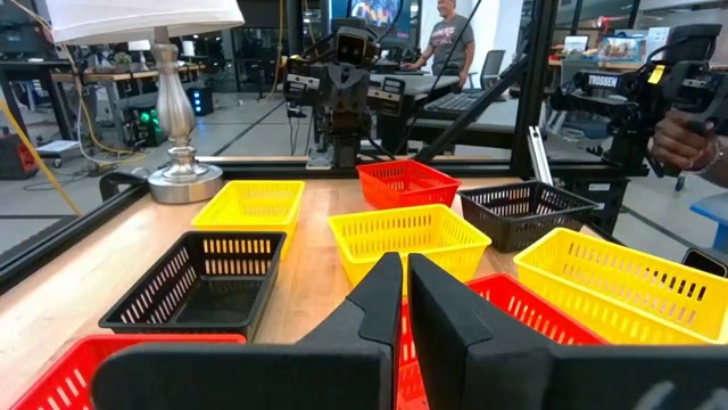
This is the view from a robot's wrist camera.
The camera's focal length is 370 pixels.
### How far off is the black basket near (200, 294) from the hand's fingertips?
My estimate: 33.9 centimetres.

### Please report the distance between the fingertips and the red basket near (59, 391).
Close to 24.3 centimetres.

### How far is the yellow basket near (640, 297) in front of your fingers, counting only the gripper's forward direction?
21.3 centimetres.

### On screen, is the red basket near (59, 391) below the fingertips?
Yes.

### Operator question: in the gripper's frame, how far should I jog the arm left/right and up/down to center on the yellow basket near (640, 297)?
Shift 25.9 centimetres to the right and 15.0 centimetres down.

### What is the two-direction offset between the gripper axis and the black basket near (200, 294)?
To center the black basket near (200, 294) on the tool axis, the gripper moves 18.5 centimetres to the left and 16.1 centimetres down.

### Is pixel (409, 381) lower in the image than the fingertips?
Yes.

